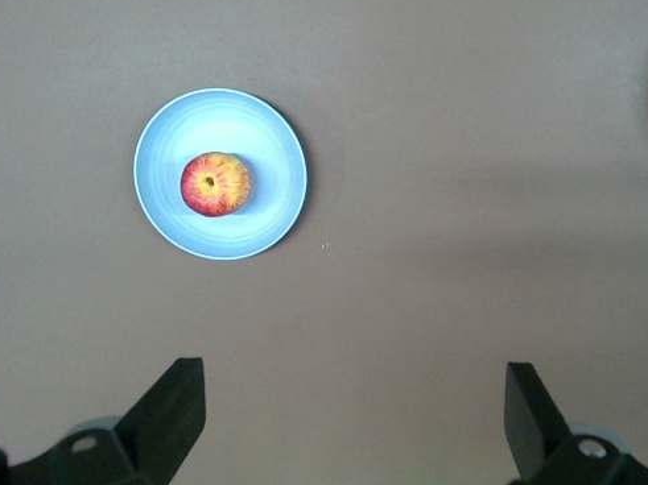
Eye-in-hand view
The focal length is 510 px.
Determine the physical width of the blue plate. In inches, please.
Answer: Approx. 7.9 in
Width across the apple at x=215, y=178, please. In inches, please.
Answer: Approx. 2.9 in
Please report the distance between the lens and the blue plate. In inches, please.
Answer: Approx. 23.4 in
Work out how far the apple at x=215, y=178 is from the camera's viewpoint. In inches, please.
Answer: Approx. 21.6 in
